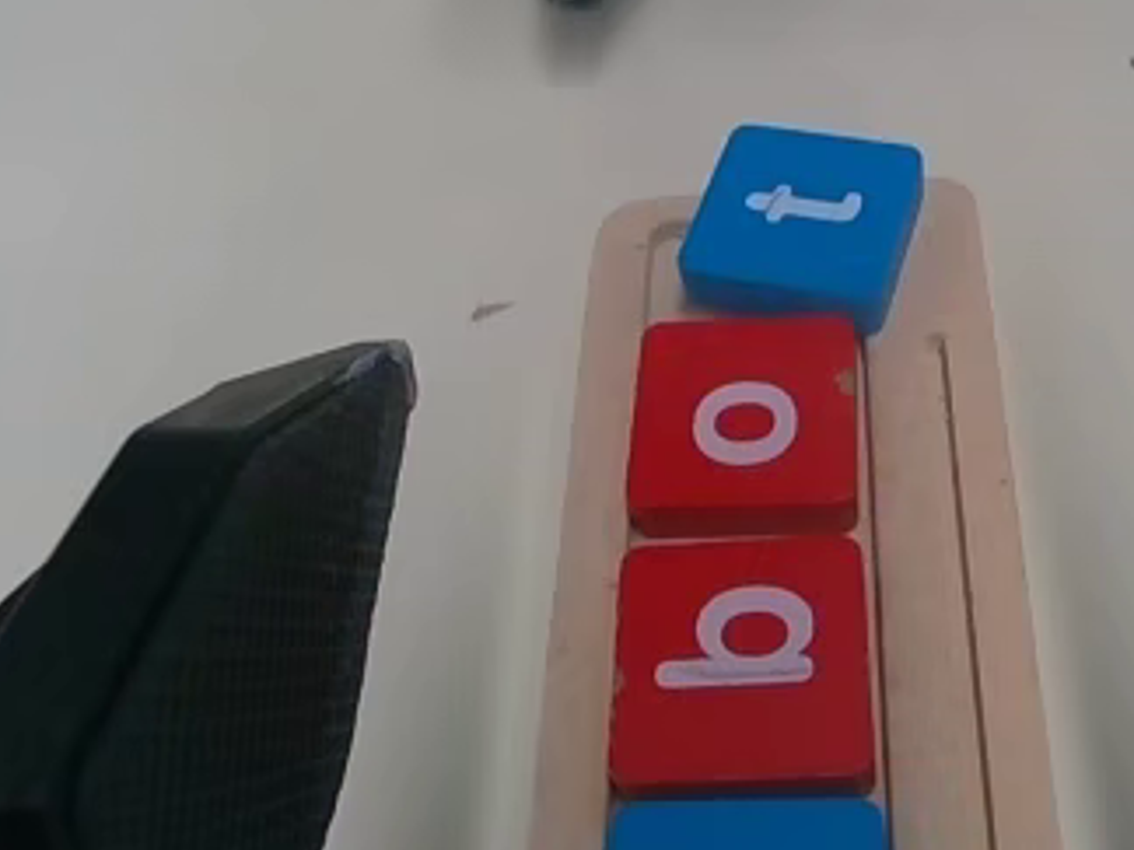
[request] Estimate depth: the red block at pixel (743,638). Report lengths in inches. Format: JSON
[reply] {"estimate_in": 5.9}
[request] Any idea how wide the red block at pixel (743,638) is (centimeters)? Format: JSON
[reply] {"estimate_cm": 2.7}
